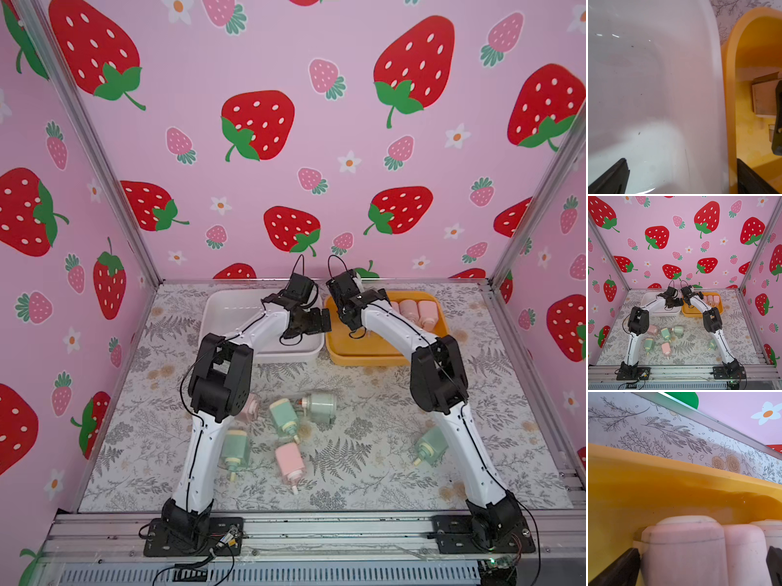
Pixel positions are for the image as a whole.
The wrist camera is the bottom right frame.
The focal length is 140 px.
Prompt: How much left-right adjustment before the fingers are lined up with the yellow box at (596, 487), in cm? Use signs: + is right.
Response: -8.6

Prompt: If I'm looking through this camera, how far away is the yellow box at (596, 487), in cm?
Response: 10.7

